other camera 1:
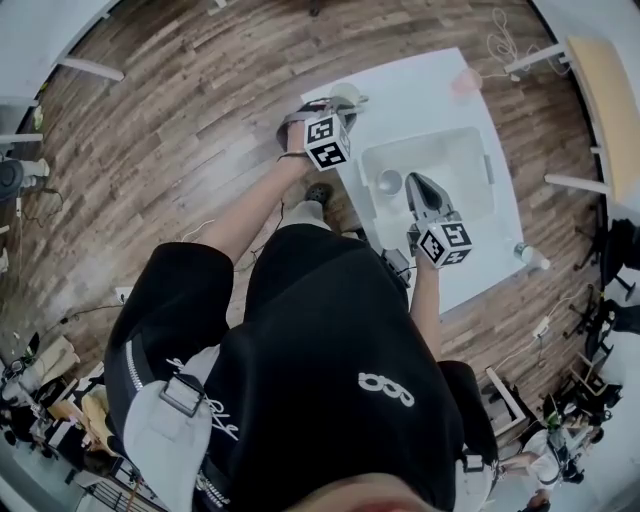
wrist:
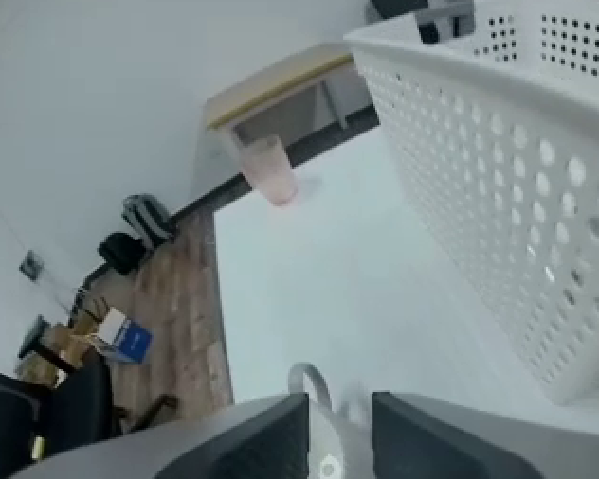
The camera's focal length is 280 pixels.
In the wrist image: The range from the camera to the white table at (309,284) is 34.4 centimeters.
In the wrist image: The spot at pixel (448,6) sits 23.8 centimeters from the camera.
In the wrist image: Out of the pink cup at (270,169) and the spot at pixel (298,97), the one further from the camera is the spot at pixel (298,97).
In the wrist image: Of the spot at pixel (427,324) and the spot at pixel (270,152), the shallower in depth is the spot at pixel (427,324).
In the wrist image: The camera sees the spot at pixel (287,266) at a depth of 38.4 centimeters.
